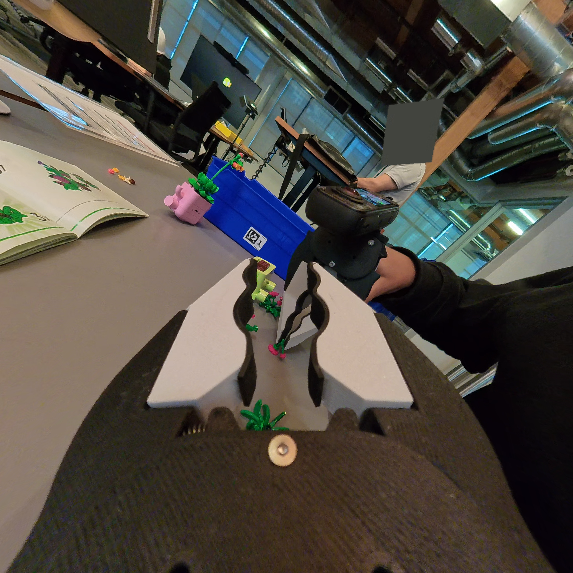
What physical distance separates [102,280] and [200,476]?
0.688 feet

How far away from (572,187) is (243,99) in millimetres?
3919

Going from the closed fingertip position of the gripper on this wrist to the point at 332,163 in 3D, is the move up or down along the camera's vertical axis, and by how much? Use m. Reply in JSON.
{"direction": "up", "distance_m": 0.803}

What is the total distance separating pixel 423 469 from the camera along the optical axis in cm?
4.7

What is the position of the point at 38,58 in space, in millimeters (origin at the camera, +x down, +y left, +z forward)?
(-2684, 2920, 2832)

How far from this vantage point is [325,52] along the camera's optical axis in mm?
4225

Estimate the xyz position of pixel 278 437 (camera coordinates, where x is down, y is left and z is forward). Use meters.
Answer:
(0.033, 0.002, 0.053)

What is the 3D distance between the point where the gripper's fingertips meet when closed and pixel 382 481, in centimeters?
12.0

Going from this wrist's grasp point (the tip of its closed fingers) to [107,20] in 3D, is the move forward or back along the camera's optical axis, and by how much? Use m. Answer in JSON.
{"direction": "forward", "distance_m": 0.133}

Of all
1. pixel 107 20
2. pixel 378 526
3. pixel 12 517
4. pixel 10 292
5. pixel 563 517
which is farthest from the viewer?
pixel 107 20

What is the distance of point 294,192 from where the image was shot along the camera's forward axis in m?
1.76

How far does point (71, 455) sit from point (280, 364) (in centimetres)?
22.9

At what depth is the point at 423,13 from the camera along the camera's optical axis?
9.173 ft

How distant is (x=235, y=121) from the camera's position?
4.87 m

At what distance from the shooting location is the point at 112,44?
0.30 metres

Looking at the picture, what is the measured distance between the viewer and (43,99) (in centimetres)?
39.2

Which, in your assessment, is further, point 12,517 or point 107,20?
point 107,20

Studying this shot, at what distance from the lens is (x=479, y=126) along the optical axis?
8.272 feet

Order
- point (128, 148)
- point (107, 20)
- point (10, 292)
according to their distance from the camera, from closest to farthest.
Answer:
point (10, 292) < point (107, 20) < point (128, 148)

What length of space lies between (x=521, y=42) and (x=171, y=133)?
276.2 centimetres

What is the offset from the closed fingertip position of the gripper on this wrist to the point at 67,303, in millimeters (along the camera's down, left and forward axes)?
(26, 152, 14)

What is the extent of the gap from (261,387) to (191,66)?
694.0 centimetres

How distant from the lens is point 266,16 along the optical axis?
14.512 ft

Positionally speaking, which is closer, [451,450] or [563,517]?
[451,450]

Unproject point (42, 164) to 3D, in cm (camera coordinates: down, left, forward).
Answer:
(-11.6, 23.2, 22.8)

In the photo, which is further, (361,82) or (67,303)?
(361,82)

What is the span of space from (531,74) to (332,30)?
9.451ft
